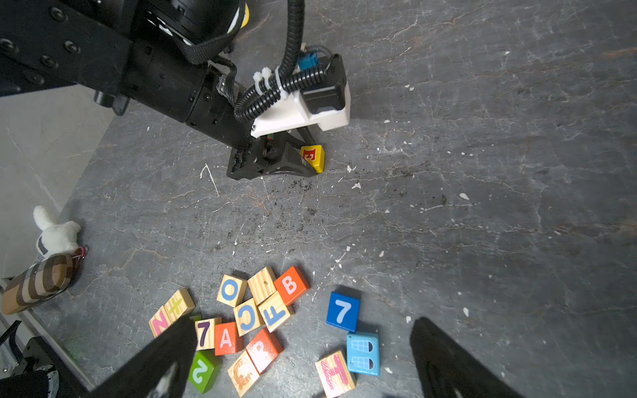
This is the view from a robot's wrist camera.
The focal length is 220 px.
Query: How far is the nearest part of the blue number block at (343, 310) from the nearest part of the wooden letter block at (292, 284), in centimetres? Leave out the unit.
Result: 2.8
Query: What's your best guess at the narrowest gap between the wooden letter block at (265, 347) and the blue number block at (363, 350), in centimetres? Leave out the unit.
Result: 7.4
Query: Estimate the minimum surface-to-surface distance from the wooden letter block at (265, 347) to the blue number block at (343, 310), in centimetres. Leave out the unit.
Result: 6.0
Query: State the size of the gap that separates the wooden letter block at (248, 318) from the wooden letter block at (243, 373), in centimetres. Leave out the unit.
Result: 1.7
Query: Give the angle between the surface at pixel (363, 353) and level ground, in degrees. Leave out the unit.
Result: 2
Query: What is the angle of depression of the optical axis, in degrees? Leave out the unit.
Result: 65
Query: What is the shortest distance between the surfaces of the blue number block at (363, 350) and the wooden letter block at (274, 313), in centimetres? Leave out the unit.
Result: 6.1
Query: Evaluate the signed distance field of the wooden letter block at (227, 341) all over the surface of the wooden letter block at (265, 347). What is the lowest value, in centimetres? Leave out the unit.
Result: 1.5
